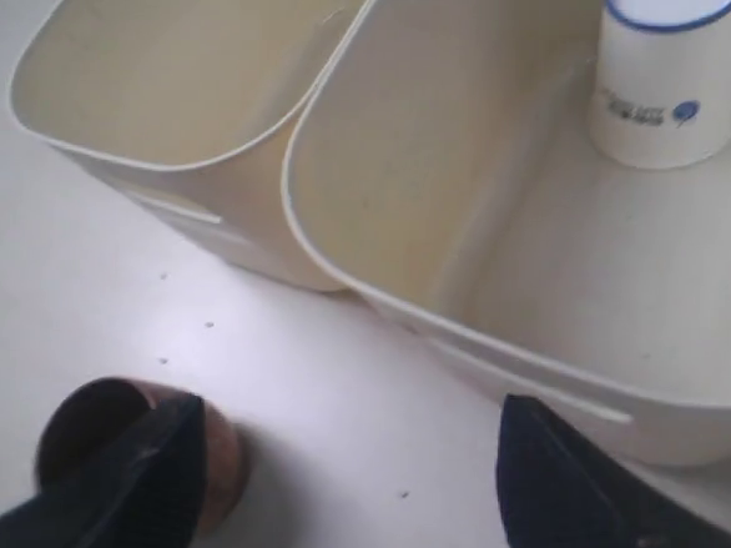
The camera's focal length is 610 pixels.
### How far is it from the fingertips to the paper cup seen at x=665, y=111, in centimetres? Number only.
23.9

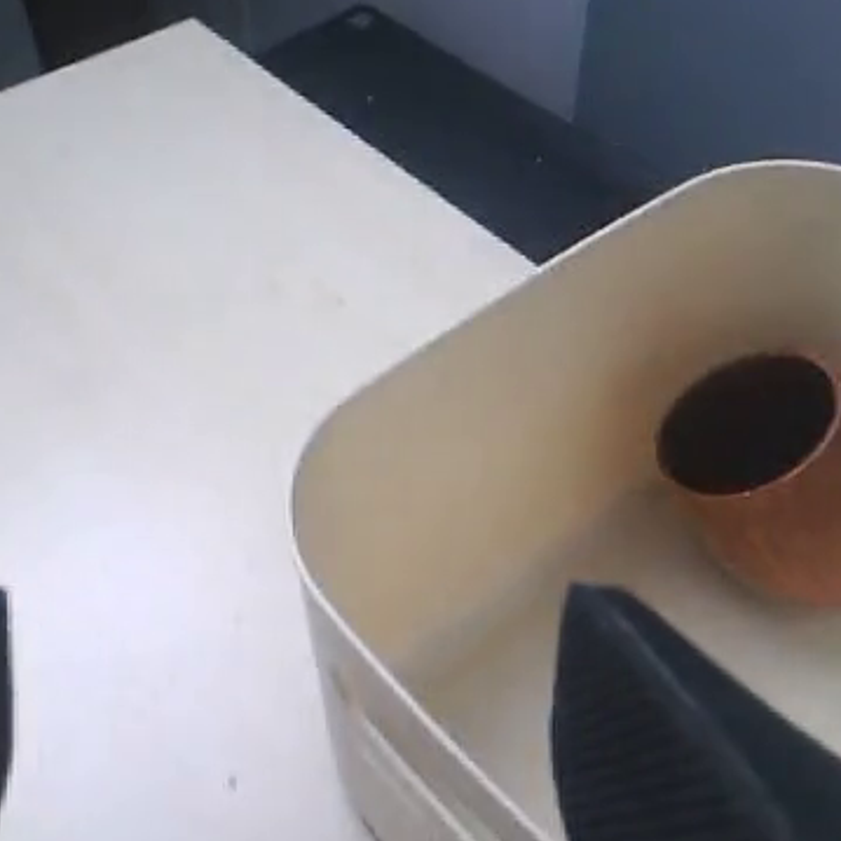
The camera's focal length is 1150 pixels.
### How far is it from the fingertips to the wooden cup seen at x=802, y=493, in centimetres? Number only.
32.1

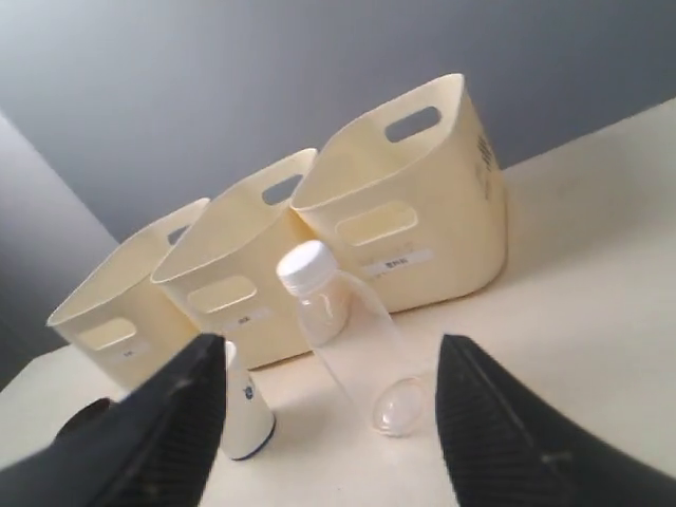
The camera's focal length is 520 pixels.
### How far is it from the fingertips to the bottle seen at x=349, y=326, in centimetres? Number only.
24.1

